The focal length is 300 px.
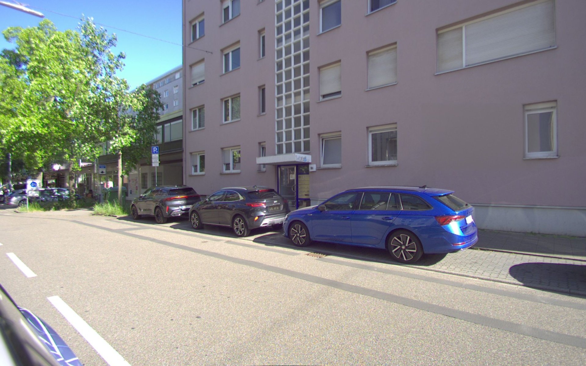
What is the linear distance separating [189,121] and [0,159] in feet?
123

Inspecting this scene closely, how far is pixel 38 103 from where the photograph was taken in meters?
21.9

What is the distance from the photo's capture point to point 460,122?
941cm

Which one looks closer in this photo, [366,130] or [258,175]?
[366,130]

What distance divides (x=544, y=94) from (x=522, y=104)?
1.71 feet

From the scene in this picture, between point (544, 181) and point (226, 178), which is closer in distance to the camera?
point (544, 181)

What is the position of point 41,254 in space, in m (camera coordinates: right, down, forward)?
(-5.63, 1.62, 6.95)

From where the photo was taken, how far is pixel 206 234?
10.3 meters

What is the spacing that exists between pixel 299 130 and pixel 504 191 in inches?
315

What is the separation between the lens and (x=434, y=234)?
559 centimetres

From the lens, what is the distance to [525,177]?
8.15m

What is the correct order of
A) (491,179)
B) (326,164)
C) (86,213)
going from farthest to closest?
(86,213) > (326,164) > (491,179)

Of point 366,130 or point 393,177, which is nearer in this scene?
point 393,177

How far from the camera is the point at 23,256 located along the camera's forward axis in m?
6.79

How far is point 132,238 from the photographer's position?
31.0 ft

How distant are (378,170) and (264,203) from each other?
14.6 feet

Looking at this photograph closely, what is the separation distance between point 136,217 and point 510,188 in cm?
1484

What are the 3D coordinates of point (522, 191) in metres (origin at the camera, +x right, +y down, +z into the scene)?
(6.29, 0.26, 8.19)

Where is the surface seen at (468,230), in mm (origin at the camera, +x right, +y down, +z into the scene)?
(3383, 887, 5719)

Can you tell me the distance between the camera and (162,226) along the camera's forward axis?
12.5 meters

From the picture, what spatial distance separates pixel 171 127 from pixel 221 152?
10.5 m

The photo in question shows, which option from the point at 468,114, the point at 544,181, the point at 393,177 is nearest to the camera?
the point at 544,181

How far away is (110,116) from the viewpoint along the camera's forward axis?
691 inches
